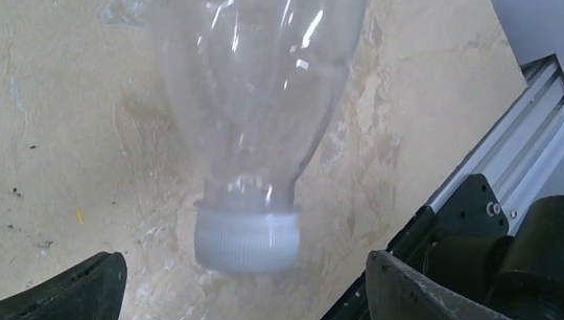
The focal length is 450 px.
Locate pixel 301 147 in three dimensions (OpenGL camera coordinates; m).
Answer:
(0.014, 0.008, -0.332)

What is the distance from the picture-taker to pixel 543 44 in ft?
1.715

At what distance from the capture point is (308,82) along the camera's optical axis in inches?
13.50

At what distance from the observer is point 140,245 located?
0.262 m

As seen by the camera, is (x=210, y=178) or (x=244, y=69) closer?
(x=210, y=178)

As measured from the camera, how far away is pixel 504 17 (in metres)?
0.522

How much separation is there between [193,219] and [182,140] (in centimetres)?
5.0

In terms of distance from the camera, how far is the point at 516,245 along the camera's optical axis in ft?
0.966

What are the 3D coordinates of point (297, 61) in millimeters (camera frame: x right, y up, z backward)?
(11, 73, -339)

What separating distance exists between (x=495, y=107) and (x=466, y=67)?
5.6 cm

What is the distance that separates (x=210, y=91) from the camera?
29.8 cm

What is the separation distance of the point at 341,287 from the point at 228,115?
0.505 feet

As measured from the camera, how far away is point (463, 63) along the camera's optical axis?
0.445m

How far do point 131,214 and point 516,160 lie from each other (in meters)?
0.391

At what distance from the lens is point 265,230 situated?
1.008 ft

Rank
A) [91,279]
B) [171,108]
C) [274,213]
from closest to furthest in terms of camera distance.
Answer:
[91,279]
[171,108]
[274,213]

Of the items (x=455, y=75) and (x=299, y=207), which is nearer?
(x=299, y=207)

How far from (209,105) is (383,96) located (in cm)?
15.9

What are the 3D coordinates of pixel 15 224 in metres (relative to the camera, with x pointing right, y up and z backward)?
(-0.141, -0.034, -0.229)

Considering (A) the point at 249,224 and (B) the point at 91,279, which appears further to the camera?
(A) the point at 249,224

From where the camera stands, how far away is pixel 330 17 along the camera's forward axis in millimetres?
360

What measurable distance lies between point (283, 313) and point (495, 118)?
0.998 feet

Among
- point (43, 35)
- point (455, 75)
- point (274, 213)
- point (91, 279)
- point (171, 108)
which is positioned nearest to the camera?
point (91, 279)
